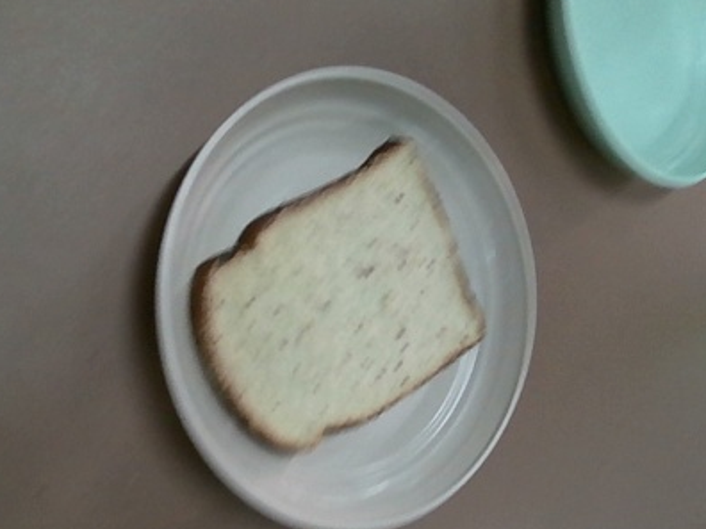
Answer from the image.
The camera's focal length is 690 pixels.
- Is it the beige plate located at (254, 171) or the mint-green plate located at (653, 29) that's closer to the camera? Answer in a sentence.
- Pretty sure it's the beige plate.
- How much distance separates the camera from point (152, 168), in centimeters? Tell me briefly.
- Somewhere near 27.4cm.
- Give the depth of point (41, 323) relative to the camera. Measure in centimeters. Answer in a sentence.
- It's 24.3cm away.
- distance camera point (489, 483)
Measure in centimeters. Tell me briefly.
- Around 37.1cm.
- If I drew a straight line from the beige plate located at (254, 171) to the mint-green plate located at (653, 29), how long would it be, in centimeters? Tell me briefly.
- Close to 32.7cm.
